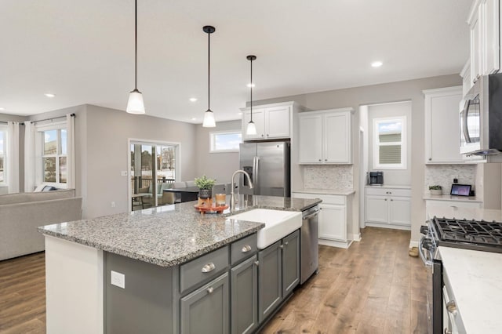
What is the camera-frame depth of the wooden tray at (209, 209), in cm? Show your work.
Edge pixels: (194, 208), (228, 208)
Physical span parallel to the image plane ≈ 29.9 cm
Apparent span = 228 - 194 = 34 px
Focal length ≈ 280 px
Distance from the camera = focal length * physical span / apparent span = 280 * 29.9 / 34 = 246.2 cm
